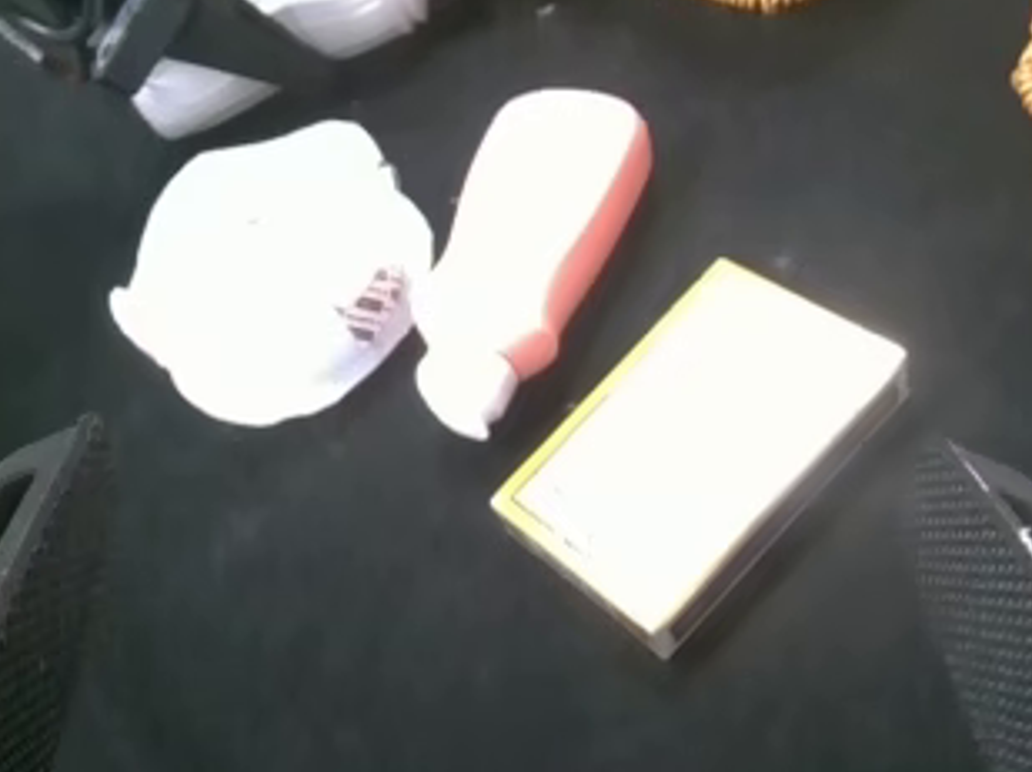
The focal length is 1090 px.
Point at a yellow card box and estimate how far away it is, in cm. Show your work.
Pixel: (736, 409)
Opposite edges: (578, 580), (823, 311)
Size in pixels = √((823 − 578)² + (580 − 311)²) = 364 px
Real size ≈ 9.5 cm
Distance = focal length × real size ÷ size in pixels = 1090 × 9.5 ÷ 364 = 28.4 cm
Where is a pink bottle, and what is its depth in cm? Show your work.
Pixel: (556, 175)
Opposite edges: (438, 414), (597, 94)
Size in pixels = √((597 − 438)² + (414 − 94)²) = 357 px
Real size ≈ 11.2 cm
Distance = focal length × real size ÷ size in pixels = 1090 × 11.2 ÷ 357 = 34.2 cm
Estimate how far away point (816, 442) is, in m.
0.27
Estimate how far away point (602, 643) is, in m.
0.28
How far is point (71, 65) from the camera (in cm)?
38.5
